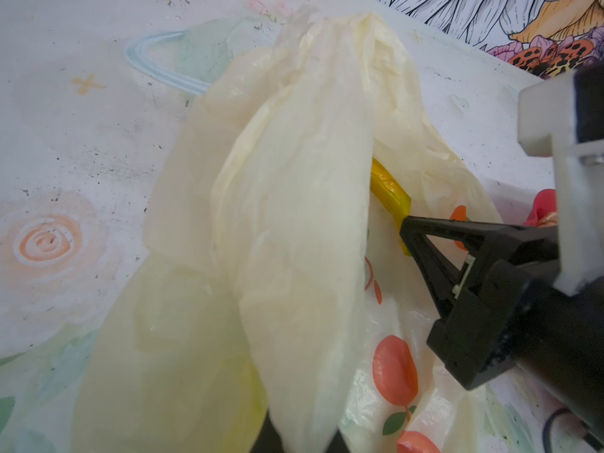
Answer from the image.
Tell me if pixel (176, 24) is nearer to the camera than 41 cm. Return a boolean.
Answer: True
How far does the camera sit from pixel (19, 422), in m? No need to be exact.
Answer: About 0.14 m
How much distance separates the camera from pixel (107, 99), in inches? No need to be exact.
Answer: About 8 in
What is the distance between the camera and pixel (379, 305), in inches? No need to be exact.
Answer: About 9 in
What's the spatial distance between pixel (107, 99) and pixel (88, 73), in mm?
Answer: About 31 mm
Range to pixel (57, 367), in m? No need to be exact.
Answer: About 0.15 m
